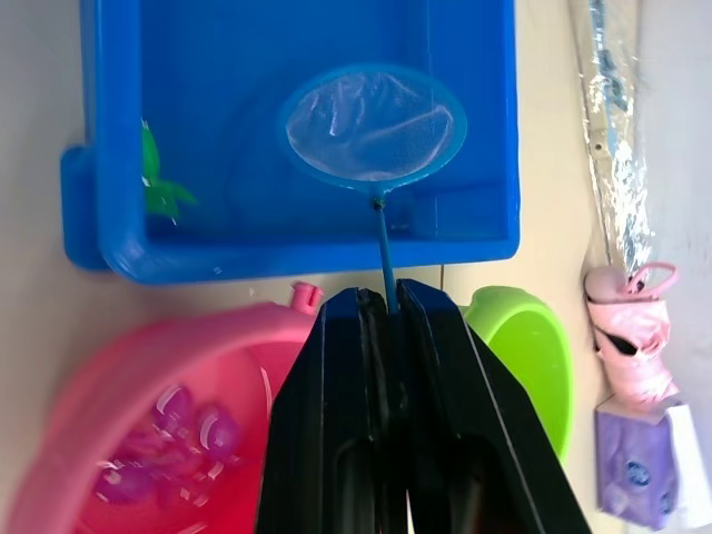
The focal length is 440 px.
**Question:** From where this photo was taken, how far away is the surface at (417,340)?
**Answer:** Approximately 6.9 cm

**Question:** Is the surface at (664,127) less than 100 cm away from where the picture was taken?
**Answer:** Yes

**Question:** Depth of the surface at (656,191) minus depth of the surface at (66,250)?
**Answer:** Approximately 41.1 cm

**Question:** Please tell me the depth of the surface at (243,432) as seen from the camera.
**Answer:** Approximately 19.6 cm

**Question:** Find the depth of the surface at (176,275).
**Answer:** Approximately 12.4 cm

**Question:** How long would a straight line from the surface at (243,432) to the surface at (494,310) be?
**Answer:** Approximately 13.5 cm

**Question:** How far is the surface at (664,127) located from the surface at (656,191)?
**Answer:** Approximately 8.1 cm

